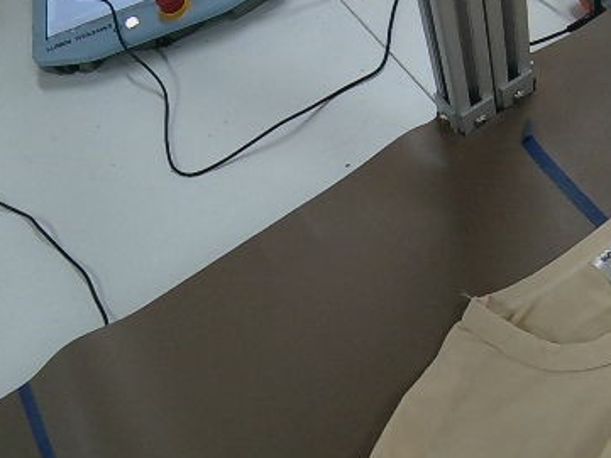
the spot at pixel (146, 168) observed depth	0.797 m
the spot at pixel (396, 293) ↔ the spot at pixel (68, 43) distance	0.551 m
the spot at pixel (68, 43) observed depth	0.893 m
the spot at pixel (396, 293) distance to camera	0.521 m
camera range to the spot at pixel (41, 46)	0.904 m
